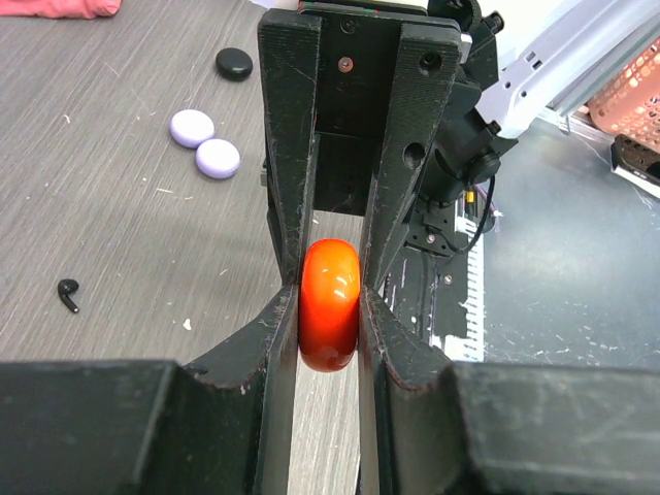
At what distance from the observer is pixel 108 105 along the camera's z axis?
0.465m

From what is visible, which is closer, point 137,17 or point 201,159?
point 201,159

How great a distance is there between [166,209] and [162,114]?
0.436 feet

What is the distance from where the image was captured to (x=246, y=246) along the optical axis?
1.435ft

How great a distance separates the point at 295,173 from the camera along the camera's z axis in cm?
15.5

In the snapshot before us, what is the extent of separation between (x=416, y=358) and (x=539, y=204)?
0.615 m

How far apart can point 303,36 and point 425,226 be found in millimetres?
396

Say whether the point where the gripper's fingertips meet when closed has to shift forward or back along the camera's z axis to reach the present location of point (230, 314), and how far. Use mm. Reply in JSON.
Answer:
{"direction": "forward", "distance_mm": 250}

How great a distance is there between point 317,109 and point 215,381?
0.132m

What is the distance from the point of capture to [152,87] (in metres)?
0.495

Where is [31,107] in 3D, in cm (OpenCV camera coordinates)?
(-32.5, -15.4, 43.4)

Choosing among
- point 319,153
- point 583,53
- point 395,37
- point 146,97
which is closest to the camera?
point 395,37

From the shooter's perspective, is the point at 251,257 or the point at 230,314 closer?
the point at 230,314

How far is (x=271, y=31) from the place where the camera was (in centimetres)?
13.8

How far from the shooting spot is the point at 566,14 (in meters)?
0.347

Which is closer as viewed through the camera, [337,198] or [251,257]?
[337,198]

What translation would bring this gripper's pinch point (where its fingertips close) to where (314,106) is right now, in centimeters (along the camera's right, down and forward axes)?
(-0.4, -7.0, 0.2)

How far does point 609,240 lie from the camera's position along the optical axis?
623mm

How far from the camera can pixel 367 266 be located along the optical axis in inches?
6.25

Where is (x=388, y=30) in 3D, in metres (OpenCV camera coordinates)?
(0.021, -0.079, 0.145)

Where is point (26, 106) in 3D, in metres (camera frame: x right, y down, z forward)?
(-0.330, -0.154, 0.433)

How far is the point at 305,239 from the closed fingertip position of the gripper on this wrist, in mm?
25

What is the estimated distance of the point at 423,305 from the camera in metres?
0.470

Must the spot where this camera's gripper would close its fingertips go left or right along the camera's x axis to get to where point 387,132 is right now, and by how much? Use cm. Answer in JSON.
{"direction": "right", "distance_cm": 2.4}

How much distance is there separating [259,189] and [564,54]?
13.04 inches

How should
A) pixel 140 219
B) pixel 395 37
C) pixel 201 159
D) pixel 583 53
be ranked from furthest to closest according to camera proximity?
pixel 201 159 > pixel 140 219 > pixel 583 53 > pixel 395 37
